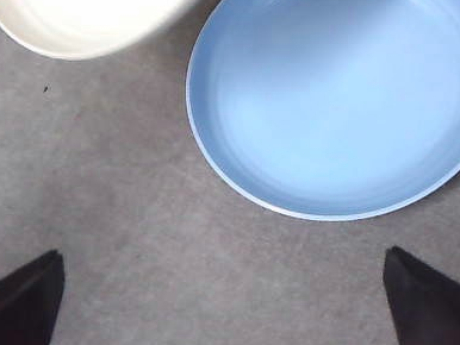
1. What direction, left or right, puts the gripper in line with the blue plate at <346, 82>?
right
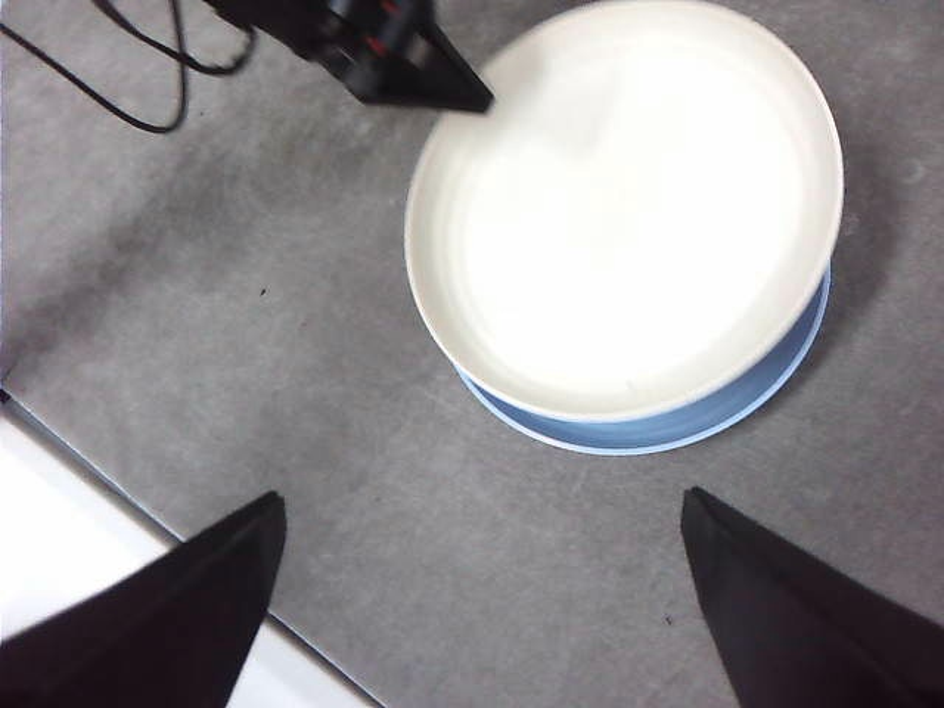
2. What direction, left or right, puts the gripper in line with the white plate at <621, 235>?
right
